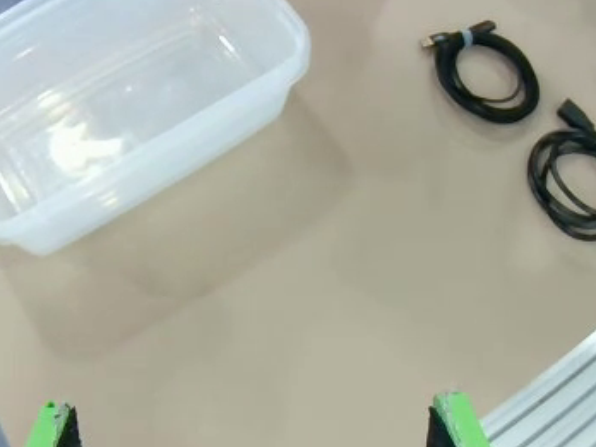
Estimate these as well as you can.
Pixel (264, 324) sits 55 cm from the camera.
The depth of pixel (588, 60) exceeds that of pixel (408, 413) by 17 cm.
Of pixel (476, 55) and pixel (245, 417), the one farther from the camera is pixel (476, 55).
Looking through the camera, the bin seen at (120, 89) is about 61 cm away.
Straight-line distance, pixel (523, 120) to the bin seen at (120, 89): 43 cm.
